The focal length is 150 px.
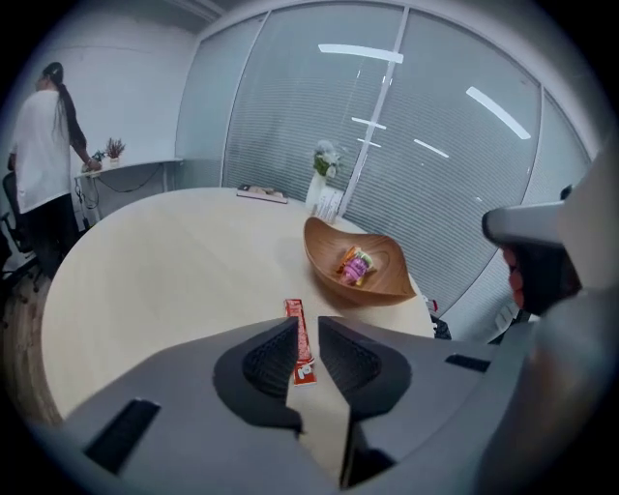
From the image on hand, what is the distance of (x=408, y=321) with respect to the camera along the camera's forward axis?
24.6cm

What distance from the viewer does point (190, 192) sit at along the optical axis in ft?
1.661

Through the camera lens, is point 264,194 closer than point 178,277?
No

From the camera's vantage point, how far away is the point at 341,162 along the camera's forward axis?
0.596 metres

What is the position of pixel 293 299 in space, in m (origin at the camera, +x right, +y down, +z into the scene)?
(-0.025, 0.081, 0.219)

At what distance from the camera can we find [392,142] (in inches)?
24.66

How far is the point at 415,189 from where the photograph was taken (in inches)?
26.65

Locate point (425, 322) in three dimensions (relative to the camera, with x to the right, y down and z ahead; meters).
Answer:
(0.254, 0.166, 0.251)

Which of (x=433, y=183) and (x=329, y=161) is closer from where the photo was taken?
(x=329, y=161)

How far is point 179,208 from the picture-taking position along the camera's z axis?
37.8 cm

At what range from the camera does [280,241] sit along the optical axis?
38.1 cm

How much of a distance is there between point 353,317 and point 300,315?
0.095 meters

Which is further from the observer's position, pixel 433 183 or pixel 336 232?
pixel 433 183

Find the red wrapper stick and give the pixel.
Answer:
[300,341]

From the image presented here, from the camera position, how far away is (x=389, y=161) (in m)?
0.675

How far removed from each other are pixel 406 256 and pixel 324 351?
95.6cm

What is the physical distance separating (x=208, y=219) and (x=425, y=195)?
100.2 cm

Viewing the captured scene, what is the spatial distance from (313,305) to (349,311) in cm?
6.6
